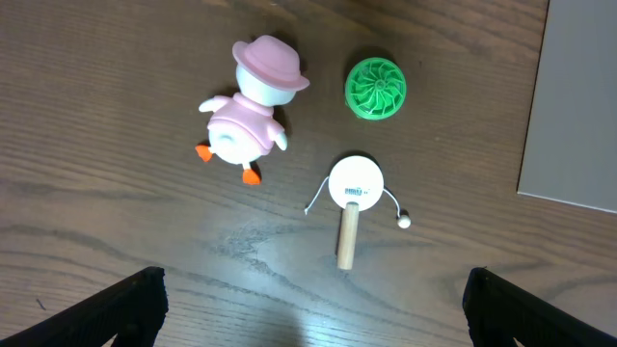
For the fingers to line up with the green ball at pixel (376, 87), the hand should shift 54mm right.
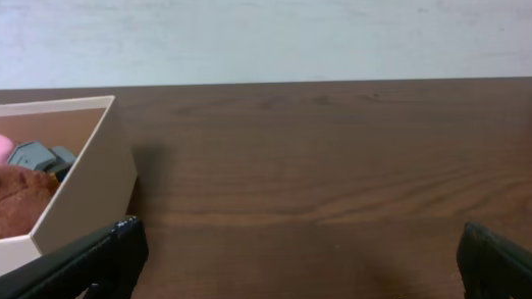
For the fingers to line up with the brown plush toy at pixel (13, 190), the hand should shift 192mm left.
